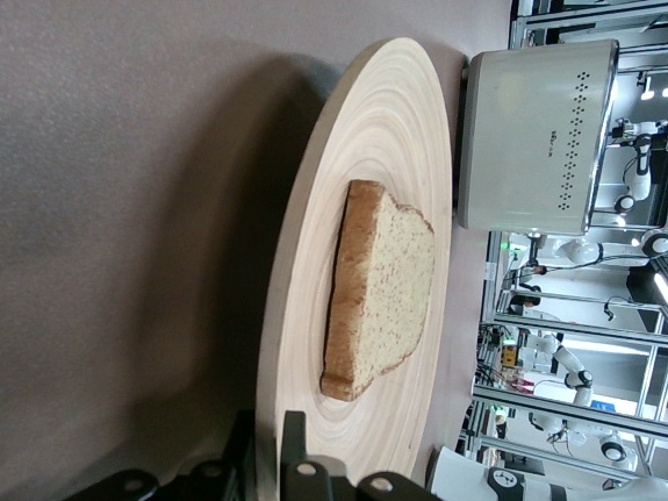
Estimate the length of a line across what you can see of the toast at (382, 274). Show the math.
Actual size ≈ 11.0 cm
Edges: (365, 391), (394, 199)
Size in the image = √((394 − 365)² + (391 − 199)²) = 194 px
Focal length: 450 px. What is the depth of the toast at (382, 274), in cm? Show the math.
Depth = focal length × actual size ÷ size in the image = 450 × 11.0 ÷ 194 = 25.5 cm
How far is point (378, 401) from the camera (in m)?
0.332
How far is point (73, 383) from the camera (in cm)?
12.6
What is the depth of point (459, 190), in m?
0.668
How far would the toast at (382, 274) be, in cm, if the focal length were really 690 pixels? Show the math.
Depth = focal length × actual size ÷ size in the image = 690 × 11.0 ÷ 194 = 39.1 cm
